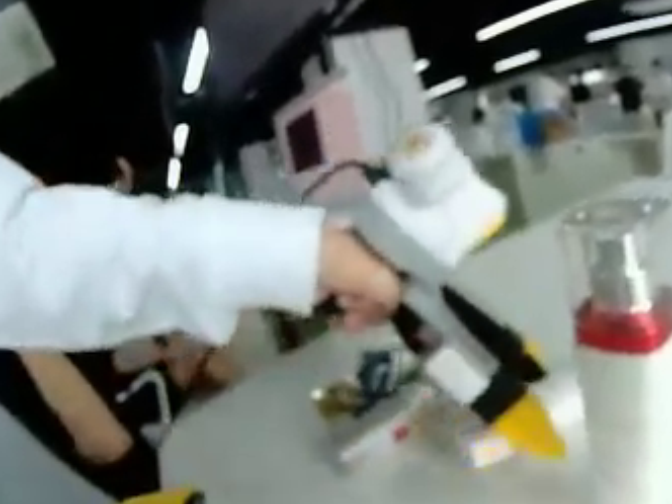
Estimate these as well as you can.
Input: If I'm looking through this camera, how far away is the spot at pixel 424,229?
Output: 22.5 cm
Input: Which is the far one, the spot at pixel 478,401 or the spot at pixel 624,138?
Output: the spot at pixel 624,138
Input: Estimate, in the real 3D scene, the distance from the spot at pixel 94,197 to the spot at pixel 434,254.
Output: 21.9 cm
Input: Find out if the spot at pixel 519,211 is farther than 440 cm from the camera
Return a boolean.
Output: false
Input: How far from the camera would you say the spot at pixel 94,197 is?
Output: 24.9 cm
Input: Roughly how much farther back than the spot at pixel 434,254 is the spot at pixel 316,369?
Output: 29.3 cm
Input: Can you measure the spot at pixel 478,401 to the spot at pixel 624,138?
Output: 254.4 cm
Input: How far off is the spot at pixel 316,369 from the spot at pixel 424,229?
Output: 33.7 cm
